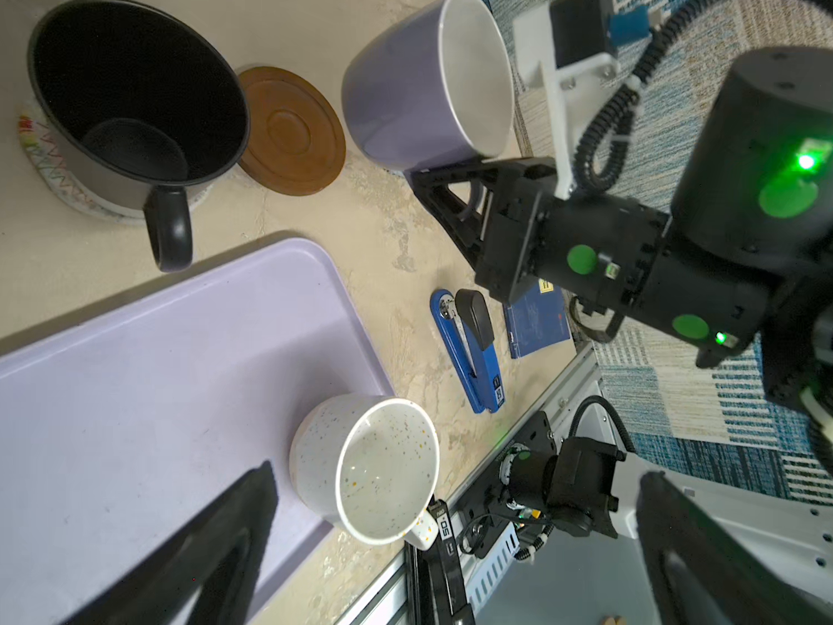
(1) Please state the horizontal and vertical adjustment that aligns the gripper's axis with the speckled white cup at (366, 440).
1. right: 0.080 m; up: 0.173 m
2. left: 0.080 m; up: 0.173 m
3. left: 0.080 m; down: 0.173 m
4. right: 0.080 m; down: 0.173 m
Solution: 3
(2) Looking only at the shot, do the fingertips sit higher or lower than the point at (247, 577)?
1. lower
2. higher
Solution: 2
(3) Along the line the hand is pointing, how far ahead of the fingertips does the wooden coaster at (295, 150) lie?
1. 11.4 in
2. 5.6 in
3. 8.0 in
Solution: 1
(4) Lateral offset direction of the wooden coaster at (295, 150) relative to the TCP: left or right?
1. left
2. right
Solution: 1
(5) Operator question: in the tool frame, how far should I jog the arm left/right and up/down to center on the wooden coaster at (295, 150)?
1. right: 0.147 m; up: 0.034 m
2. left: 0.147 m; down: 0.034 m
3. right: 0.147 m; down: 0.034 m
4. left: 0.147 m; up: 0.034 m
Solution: 4
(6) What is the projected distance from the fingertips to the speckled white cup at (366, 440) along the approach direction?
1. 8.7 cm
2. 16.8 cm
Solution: 2
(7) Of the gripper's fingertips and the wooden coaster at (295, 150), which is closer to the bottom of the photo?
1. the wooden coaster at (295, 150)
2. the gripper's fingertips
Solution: 2
